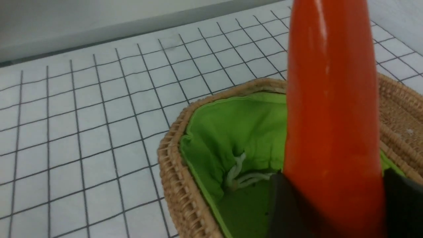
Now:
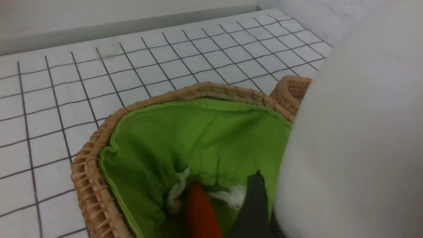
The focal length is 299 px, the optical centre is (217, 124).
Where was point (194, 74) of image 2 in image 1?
[246, 62]
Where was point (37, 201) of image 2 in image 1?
[118, 176]
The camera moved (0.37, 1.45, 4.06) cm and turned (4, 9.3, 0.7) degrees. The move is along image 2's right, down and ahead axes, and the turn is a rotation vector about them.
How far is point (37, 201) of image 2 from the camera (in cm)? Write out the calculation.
In image 1: (118, 176)
Lens distortion: small
Without the rotation = (118, 176) rotated by (-4, -9.3, -0.7) degrees = (59, 204)
Shift in x = 59 − 37 = 22 px
Pixels from centre = 59 − 217 = -158 px
Depth = (focal length × move right − pixels from centre × move ahead) ÷ shift = (299 × 0.37 − (-158) × 4.06) ÷ 22 = (110.63 − (-641.48)) ÷ 22 = 752.11 ÷ 22 = 34.2 cm
